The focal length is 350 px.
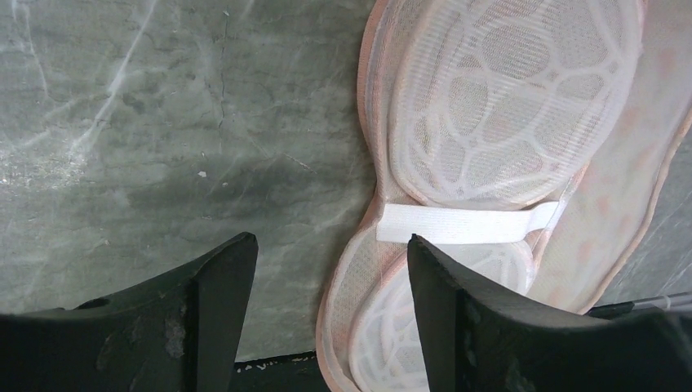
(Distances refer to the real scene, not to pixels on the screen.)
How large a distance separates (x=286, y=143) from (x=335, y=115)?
1.13 inches

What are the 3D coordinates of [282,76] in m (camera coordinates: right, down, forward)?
(-0.028, -0.055, 0.158)

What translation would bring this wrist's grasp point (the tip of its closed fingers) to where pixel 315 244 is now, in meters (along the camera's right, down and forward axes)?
(-0.011, 0.009, 0.053)

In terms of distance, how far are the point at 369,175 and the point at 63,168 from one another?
0.456 ft

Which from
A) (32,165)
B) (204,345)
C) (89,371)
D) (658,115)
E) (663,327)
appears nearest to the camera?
(663,327)

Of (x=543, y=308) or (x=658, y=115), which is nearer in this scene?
(x=543, y=308)

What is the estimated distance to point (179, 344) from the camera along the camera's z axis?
0.266ft

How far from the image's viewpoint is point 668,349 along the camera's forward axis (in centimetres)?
3.3

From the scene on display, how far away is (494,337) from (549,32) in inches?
7.44

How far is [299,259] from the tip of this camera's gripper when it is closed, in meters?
0.06

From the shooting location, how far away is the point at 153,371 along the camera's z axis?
70 mm

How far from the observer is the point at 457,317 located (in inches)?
3.26

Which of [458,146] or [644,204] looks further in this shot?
[644,204]

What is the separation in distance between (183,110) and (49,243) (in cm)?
7.8

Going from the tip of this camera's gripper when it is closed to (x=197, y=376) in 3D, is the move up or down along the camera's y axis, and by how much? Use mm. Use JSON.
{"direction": "down", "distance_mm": 29}

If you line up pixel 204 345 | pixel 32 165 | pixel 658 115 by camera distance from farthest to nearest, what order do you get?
pixel 658 115 > pixel 32 165 > pixel 204 345

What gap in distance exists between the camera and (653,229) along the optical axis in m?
0.39

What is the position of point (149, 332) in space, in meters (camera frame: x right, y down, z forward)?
(-0.038, 0.026, 0.069)

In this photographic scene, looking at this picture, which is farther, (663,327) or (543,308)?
(543,308)

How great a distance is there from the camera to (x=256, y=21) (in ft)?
0.47

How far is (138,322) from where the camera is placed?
2.57 inches

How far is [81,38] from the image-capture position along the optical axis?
0.405ft

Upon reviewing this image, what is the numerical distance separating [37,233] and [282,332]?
134 millimetres

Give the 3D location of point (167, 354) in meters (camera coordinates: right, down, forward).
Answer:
(-0.038, 0.034, 0.075)

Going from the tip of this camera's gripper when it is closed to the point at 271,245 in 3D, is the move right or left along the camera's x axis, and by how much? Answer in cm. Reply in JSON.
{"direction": "left", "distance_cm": 3.4}

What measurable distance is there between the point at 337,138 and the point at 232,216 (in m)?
0.07

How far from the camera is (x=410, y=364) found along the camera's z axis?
0.27m
